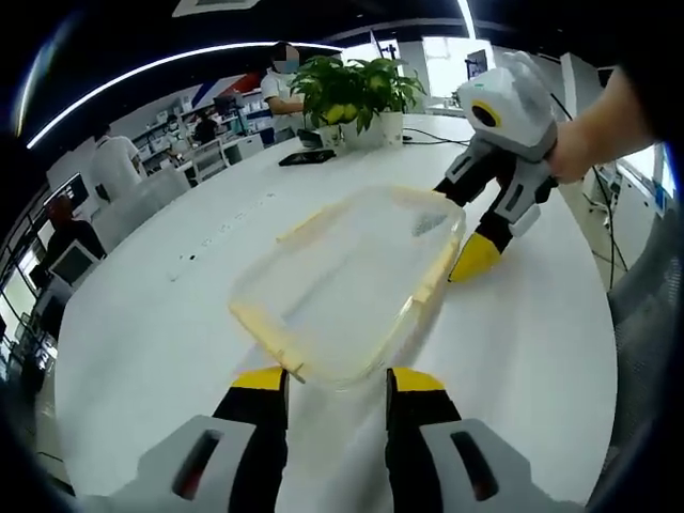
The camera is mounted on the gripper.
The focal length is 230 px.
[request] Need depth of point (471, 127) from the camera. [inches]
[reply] 34.0 inches
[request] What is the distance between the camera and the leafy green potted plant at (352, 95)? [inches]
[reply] 18.5 inches
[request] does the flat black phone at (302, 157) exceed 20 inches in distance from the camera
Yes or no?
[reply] yes
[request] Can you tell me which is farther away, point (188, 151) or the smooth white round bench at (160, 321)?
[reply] point (188, 151)
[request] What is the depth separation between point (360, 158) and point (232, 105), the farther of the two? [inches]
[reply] 102.9 inches
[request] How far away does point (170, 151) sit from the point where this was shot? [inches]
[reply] 110.0 inches
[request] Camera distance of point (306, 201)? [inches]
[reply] 15.1 inches
